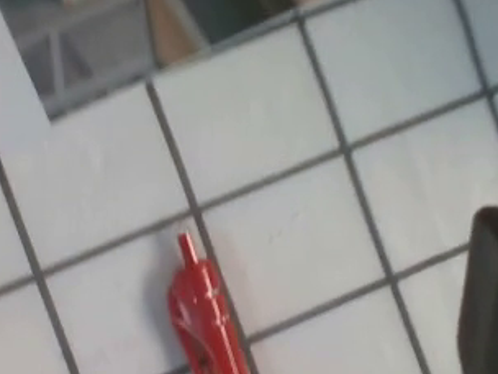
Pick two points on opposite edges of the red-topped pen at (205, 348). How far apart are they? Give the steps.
True span ≈ 1.5 cm
Opposite edges: (187, 355), (237, 339)
Apparent span = sqrt((237 - 187)^2 + (355 - 339)^2) = 52 px
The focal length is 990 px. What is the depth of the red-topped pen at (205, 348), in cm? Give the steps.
Distance from the camera = focal length * true span / apparent span = 990 * 1.5 / 52 = 28.6 cm
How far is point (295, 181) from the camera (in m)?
0.287
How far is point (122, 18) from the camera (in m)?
0.278
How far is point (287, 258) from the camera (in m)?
0.286
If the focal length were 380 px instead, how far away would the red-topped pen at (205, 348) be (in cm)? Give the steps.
Distance from the camera = focal length * true span / apparent span = 380 * 1.5 / 52 = 11.0 cm
